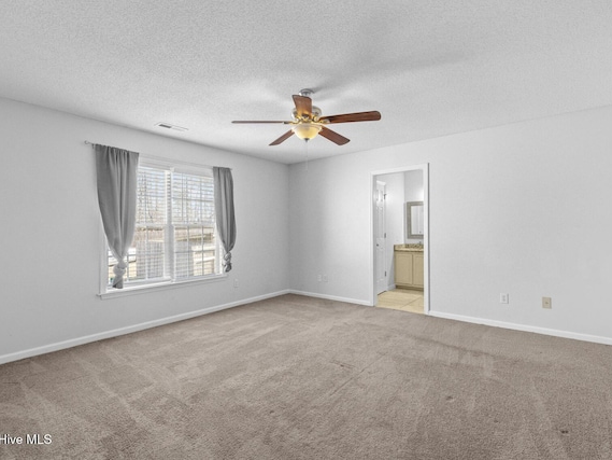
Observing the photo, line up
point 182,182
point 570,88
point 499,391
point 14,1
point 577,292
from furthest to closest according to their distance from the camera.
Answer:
1. point 182,182
2. point 577,292
3. point 570,88
4. point 499,391
5. point 14,1

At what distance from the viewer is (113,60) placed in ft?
8.05

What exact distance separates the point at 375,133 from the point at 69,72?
11.0ft

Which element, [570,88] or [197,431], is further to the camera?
[570,88]

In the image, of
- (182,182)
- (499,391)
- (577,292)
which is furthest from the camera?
(182,182)

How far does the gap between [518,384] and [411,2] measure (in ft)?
9.33

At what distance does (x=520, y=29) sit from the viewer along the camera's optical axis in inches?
83.7

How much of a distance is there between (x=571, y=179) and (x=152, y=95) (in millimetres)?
4514

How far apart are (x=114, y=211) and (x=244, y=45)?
2616 millimetres

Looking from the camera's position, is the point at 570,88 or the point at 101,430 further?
the point at 570,88

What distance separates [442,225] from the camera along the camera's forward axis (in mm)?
4634

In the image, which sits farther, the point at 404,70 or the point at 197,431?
the point at 404,70

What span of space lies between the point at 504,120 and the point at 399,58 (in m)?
2.19

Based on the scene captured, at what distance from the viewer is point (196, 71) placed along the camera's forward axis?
2637 millimetres

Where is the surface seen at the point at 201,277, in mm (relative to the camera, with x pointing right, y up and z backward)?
(-1562, -707, -4860)

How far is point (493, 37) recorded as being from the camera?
220 cm

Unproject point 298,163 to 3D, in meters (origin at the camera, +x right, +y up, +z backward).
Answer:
(-0.15, 1.26, -6.22)

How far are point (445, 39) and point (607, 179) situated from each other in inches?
106

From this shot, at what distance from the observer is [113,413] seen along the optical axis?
222cm

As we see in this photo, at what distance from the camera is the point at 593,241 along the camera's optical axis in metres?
3.61

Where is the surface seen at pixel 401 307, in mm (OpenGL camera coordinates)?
(1519, -1235, -5266)

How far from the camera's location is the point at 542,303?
12.8ft

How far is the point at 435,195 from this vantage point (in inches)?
185
